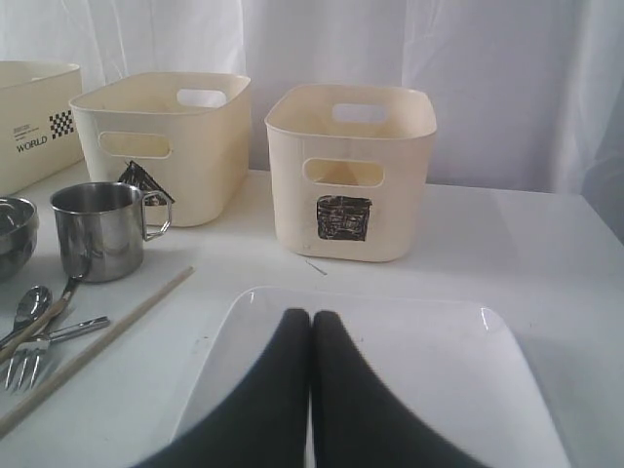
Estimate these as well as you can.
What distance separates the spot at [620, 217] from the camera (mm)? Return JSON.
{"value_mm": 715}
What distance separates the spot at [166, 209] from the camera (mm)? Return JSON.
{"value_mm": 582}
What distance separates the spot at [328, 241] from the camera (mm)? Return JSON.
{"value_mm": 518}
What distance separates the spot at [103, 283] from the camera (mm)? Return JSON.
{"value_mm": 491}
